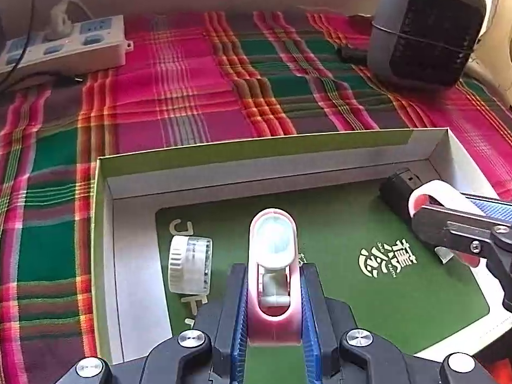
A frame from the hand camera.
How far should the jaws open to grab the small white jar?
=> 19 mm
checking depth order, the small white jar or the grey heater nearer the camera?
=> the small white jar
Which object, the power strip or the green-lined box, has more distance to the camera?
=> the power strip
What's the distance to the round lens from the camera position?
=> 112 mm
